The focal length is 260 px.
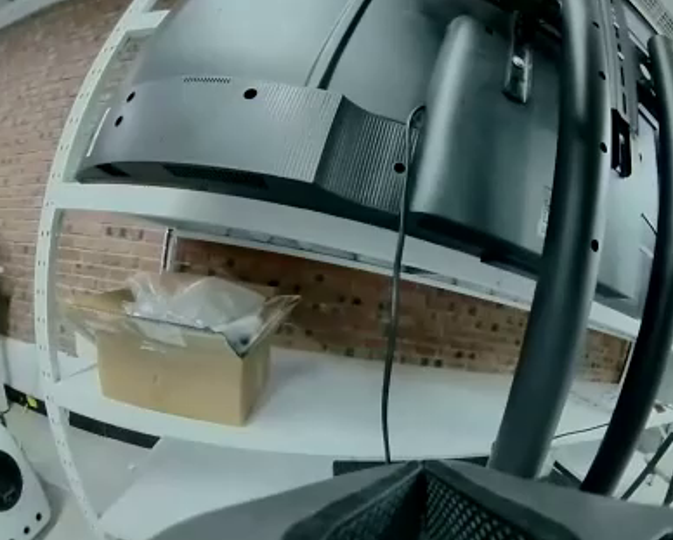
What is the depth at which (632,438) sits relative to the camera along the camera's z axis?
0.14 meters

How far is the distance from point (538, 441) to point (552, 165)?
11.59 inches

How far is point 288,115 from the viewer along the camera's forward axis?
24.3 centimetres

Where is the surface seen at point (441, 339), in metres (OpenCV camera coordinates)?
(0.485, 0.319, 1.129)

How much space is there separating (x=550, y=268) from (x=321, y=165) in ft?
0.69

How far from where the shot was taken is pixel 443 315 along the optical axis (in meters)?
1.13

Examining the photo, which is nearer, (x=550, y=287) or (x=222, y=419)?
(x=550, y=287)

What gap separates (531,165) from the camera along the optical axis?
0.762ft

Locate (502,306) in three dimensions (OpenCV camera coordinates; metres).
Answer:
(0.831, 0.159, 1.145)

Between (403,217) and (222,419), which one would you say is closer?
(403,217)

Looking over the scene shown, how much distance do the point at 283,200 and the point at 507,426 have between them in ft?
1.03

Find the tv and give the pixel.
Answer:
(280, 44)

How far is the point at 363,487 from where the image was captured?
0.07 meters

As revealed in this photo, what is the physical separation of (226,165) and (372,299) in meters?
0.94

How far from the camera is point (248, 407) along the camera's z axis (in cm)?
52.1

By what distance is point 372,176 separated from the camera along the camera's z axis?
0.25 meters

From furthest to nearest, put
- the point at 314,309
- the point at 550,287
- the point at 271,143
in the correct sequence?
the point at 314,309 > the point at 271,143 > the point at 550,287

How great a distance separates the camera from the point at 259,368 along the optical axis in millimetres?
582
